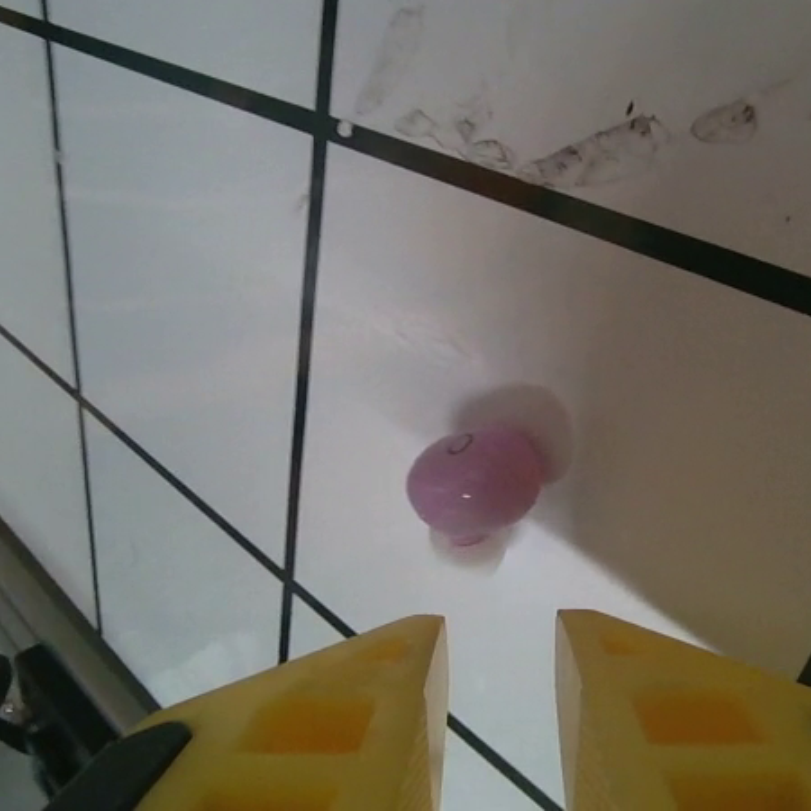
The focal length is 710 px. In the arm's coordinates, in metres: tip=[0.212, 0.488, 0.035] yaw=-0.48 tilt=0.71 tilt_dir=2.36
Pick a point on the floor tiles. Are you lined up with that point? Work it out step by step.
Floor tiles: at (721, 109)
Spot straight below the gripper: (581, 586)
Error right in the image ≈ 0.018 m
Error up in the image ≈ 0.066 m
Image right, in the arm's axes = (cos(yaw), sin(yaw)) = (cos(-0.48), sin(-0.48)) = (0.887, -0.462)
Image up, in the arm's axes = (-sin(yaw), cos(yaw)) = (0.462, 0.887)
Move = error right × image right + error up × image up = 0.018 × (0.887, -0.462) + 0.066 × (0.462, 0.887) = (0.046, 0.050) m
Goal = tip + move = (0.212, 0.488) + (0.046, 0.050) = (0.258, 0.538) m
Length of the move = √(0.046² + 0.050²) = 0.068 m
Lined up (within 0.02 m)? 0.068 ≥ 0.02, so no
